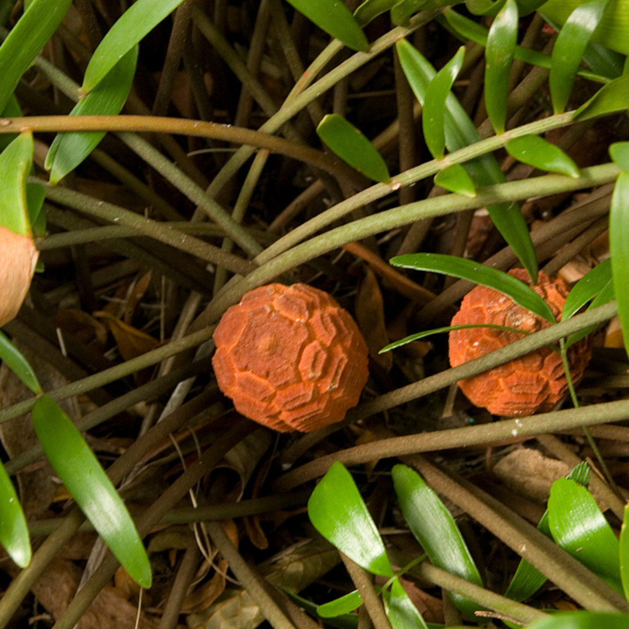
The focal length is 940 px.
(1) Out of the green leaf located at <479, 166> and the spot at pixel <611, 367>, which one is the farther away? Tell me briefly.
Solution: The spot at pixel <611, 367> is farther.
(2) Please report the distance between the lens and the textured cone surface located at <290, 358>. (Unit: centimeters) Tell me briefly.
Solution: The depth is 33.8cm.
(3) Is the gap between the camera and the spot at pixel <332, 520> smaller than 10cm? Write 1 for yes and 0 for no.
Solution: 0
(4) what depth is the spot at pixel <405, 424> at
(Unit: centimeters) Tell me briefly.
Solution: I'd say 45.9cm.
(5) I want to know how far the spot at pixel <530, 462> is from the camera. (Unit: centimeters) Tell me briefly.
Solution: I'd say 43.3cm.
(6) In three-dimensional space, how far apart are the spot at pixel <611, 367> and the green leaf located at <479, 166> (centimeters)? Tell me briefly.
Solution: I'd say 11.5cm.
